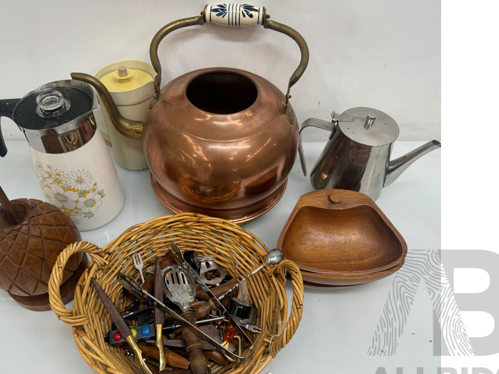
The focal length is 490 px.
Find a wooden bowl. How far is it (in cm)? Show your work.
Pixel: (341, 235)
Endpoints: (284, 226), (407, 246)
Size in the image = sqrt((407 - 284)^2 + (246 - 226)^2) = 125 px
Actual size ≈ 20.8 cm
Distance = focal length * actual size / size in the image = 490 * 20.8 / 125 = 81.5 cm
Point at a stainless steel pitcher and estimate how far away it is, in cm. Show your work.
Pixel: (360, 152)
Endpoints: (300, 157), (440, 146)
Size in the image = sqrt((440 - 300)^2 + (157 - 146)^2) = 140 px
Actual size ≈ 23.7 cm
Distance = focal length * actual size / size in the image = 490 * 23.7 / 140 = 83.0 cm
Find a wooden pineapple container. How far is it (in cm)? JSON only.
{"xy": [27, 246], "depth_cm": 70.0}
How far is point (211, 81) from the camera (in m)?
0.817
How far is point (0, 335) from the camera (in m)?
0.776
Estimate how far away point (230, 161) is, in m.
0.728
